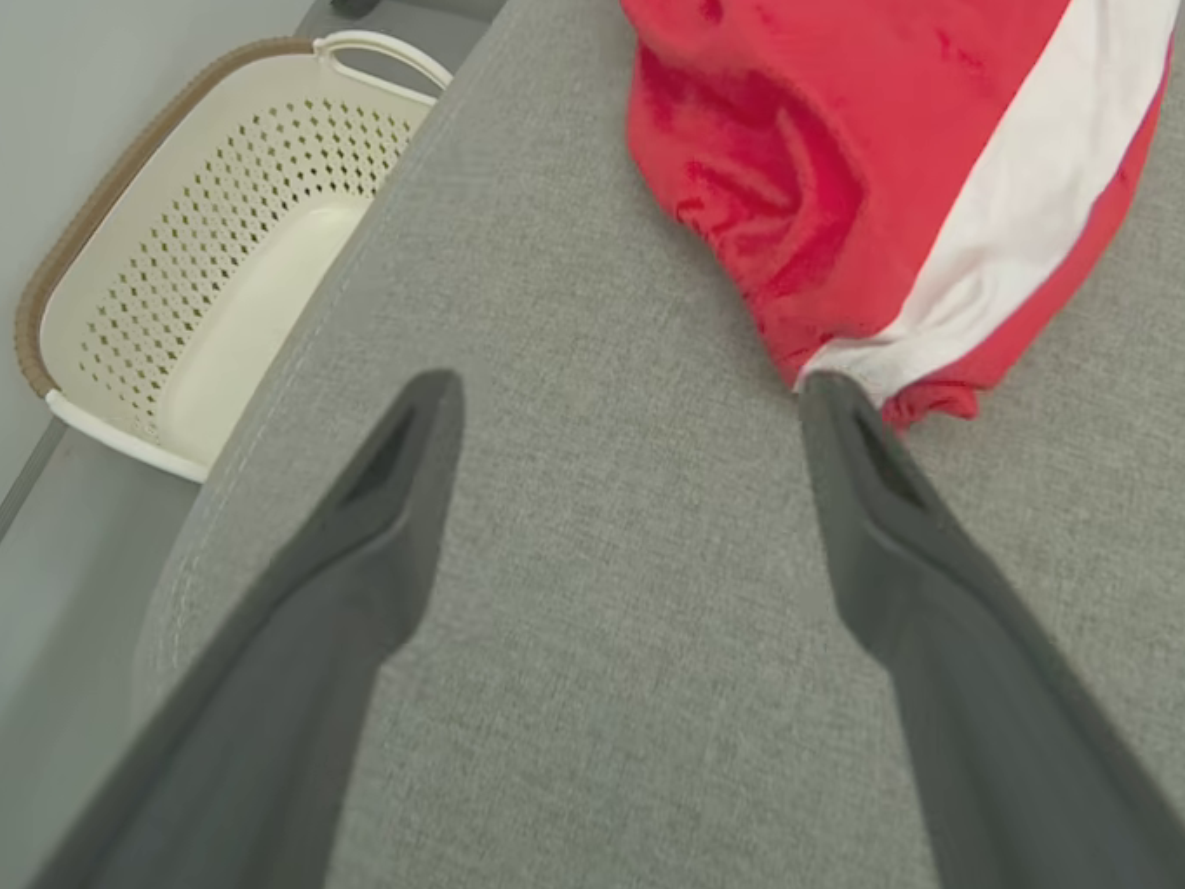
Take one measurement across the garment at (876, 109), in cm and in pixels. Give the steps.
Physical size ≈ 16.8 cm
Endpoints: (625, 15), (1129, 204)
Apparent size = √((1129 − 625)² + (204 − 15)²) = 538 px
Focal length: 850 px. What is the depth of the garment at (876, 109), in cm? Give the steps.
Distance = focal length × physical size ÷ apparent size = 850 × 16.8 ÷ 538 = 26.5 cm
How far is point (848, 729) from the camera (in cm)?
21.3
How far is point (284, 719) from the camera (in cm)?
6.5
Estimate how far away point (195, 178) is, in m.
0.590
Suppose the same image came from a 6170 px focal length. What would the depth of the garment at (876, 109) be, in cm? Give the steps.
Distance = focal length × physical size ÷ apparent size = 6170 × 16.8 ÷ 538 = 192.7 cm
